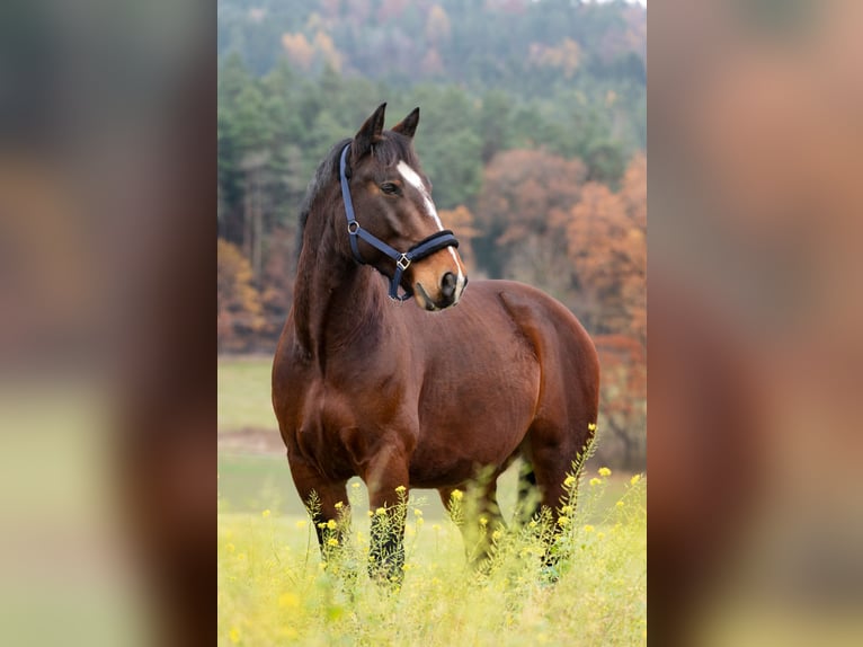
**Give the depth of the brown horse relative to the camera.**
Close to 16.3 ft.

